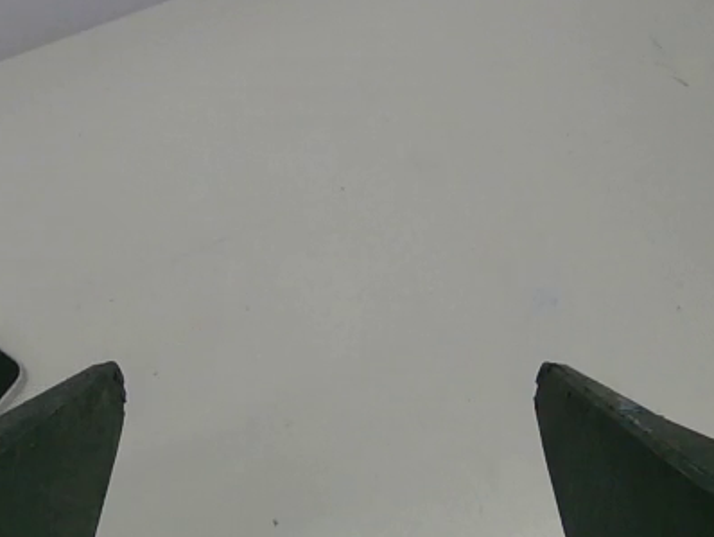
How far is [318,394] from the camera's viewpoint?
42.4 cm

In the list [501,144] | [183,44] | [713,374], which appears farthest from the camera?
[183,44]

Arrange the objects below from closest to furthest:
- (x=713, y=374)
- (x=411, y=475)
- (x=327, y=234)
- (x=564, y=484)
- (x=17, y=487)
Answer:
1. (x=17, y=487)
2. (x=564, y=484)
3. (x=411, y=475)
4. (x=713, y=374)
5. (x=327, y=234)

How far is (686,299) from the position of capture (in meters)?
0.452

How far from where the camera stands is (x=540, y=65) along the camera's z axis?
0.560m

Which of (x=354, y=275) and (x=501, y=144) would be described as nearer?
(x=354, y=275)

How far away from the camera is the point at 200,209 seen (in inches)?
19.55

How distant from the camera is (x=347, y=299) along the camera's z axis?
0.457 metres

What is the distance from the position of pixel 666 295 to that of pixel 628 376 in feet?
0.213

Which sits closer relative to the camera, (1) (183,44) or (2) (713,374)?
(2) (713,374)

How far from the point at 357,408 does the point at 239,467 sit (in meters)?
0.077

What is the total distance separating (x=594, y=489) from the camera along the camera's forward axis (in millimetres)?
116

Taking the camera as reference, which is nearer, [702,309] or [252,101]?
[702,309]

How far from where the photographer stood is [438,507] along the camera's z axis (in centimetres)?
38.8

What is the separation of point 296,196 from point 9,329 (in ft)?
0.694

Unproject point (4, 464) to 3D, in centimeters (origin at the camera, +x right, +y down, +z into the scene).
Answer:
(-4.9, 2.7, 9.5)

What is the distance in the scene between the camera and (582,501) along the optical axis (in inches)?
4.78

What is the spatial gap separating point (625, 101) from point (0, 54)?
1.644 ft

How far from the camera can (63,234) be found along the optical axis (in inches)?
19.23

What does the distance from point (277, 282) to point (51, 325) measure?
150 millimetres

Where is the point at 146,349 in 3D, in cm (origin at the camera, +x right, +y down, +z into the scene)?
(-13.4, 5.1, 44.2)

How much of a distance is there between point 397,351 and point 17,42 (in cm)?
41.2

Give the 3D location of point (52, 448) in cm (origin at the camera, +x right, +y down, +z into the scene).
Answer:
(-4.9, 2.9, 11.0)
